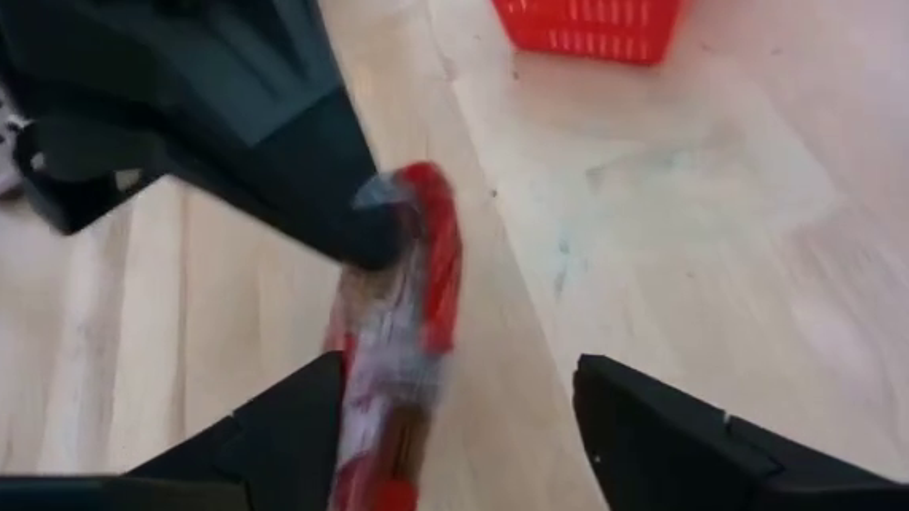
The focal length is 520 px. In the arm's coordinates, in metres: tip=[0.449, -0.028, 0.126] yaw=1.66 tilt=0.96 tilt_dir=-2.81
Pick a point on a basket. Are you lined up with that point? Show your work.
Basket: pixel (605, 26)
Going straight down, the gripper lands at: (533, 479)
Offset right in the picture ≈ 0.068 m
Offset up in the picture ≈ 0.214 m
Picture right, in the arm's axes = (cos(yaw), sin(yaw)) = (cos(1.66), sin(1.66)) = (-0.089, 0.996)
Picture up, in the arm's axes = (-sin(yaw), cos(yaw)) = (-0.996, -0.089)
Move = offset right × picture right + offset up × picture up = 0.068 × (-0.089, 0.996) + 0.214 × (-0.996, -0.089) = (-0.219, 0.049) m
New position = tip + move = (0.449, -0.028) + (-0.219, 0.049) = (0.230, 0.021) m
Length of the move = √((-0.219)² + 0.049²) = 0.224 m
Lined up (within 0.02 m)? 0.224 ≥ 0.02, so no
